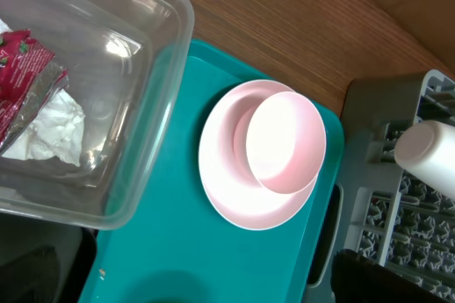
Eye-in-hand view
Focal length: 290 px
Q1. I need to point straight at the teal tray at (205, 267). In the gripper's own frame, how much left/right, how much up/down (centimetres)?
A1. 1.0 cm right, then 20.6 cm down

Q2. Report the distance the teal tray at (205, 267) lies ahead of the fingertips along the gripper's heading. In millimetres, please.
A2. about 189 mm

